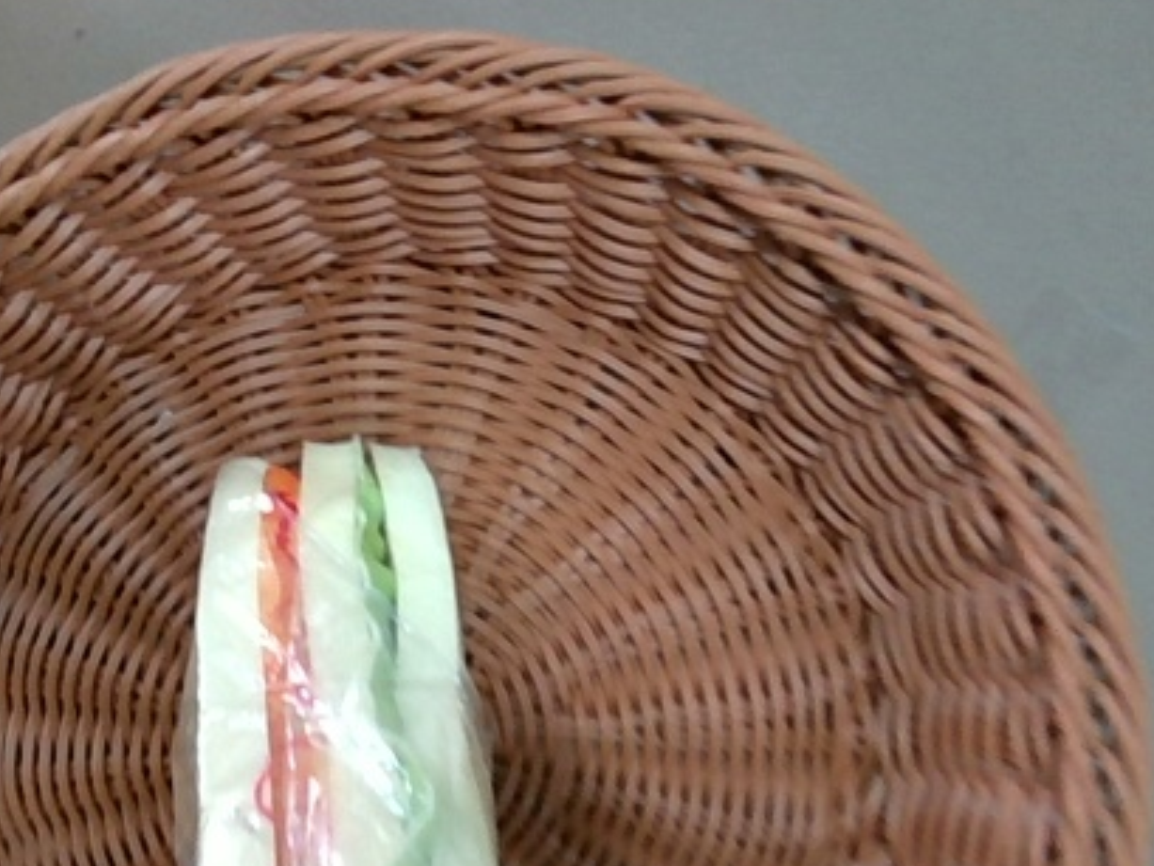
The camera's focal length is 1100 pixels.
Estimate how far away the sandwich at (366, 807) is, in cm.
18.5
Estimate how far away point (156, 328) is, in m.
0.262
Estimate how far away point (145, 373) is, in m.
0.265
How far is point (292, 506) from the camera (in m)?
0.221
